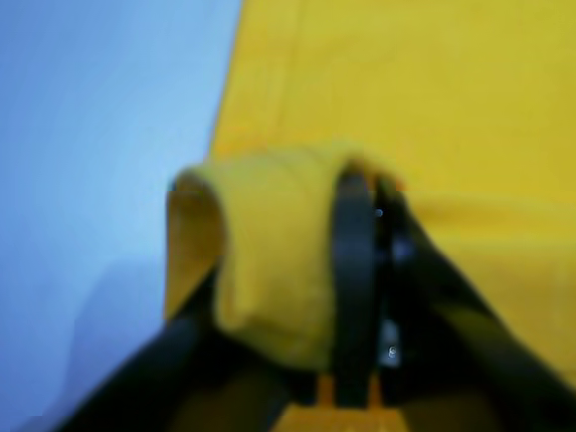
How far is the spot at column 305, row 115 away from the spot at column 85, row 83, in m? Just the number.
0.078
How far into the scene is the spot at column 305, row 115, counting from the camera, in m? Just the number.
0.198
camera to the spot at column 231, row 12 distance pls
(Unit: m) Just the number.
0.210
